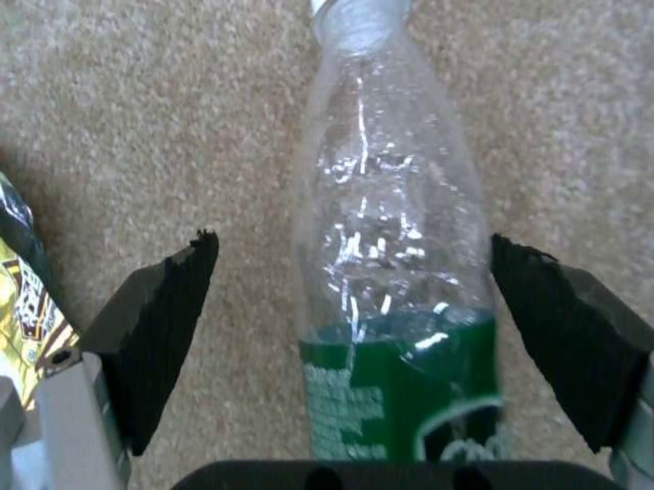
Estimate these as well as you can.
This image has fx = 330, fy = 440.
Input: How far apart are point column 178, row 454 and point column 244, row 179 in real space, point to point, in cm? Number only.
Output: 8.7
Input: How far apart are point column 482, row 28 and point column 549, row 76 in real space, point to point, in cm? Number only.
Output: 3.1
Input: How far apart are point column 598, row 111 and point column 535, row 276 in real space, point to point, in cm? Number only.
Output: 7.8
Input: camera to point column 535, row 276 distance pls
In cm, please. Number only.
Output: 9.7
